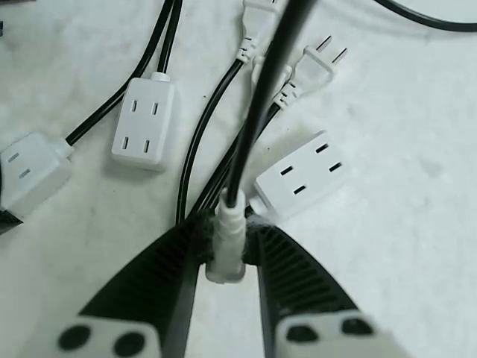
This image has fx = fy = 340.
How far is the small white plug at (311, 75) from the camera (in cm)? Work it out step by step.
True size ~ 2.1 cm
Opposite edges: (295, 65), (325, 84)
Size in pixels = sqrt((325 - 295)**2 + (84 - 65)**2) = 36 px
Depth = focal length * true size / size in pixels = 340 * 2.1 / 36 = 19.8 cm
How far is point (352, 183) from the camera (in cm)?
19.0
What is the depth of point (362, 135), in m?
0.196
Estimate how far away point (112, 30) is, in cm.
22.3
